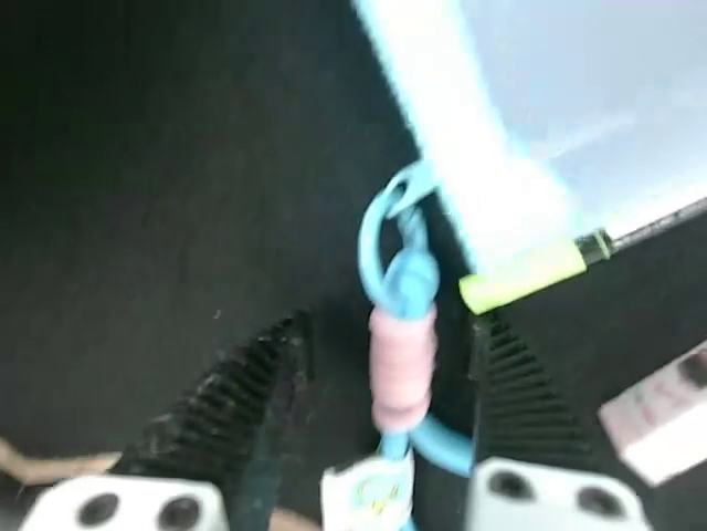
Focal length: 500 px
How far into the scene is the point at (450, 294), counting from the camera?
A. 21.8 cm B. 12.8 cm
B
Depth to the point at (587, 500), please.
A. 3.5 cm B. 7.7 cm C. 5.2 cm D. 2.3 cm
B
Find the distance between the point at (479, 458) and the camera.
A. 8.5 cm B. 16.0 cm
A
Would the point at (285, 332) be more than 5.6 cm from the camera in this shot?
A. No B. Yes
B
